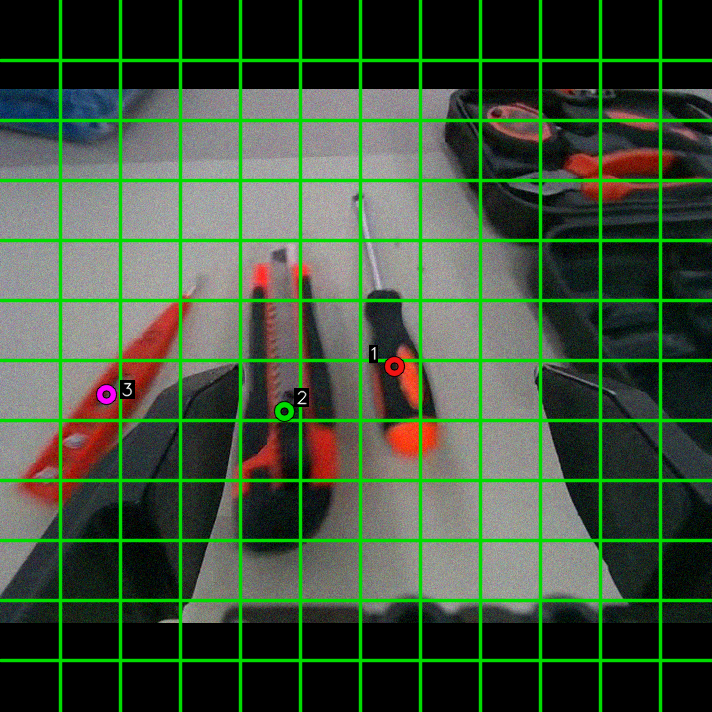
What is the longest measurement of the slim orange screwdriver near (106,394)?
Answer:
107 mm.
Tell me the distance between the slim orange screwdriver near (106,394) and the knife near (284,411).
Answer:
78 mm.
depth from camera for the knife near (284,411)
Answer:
180 mm.
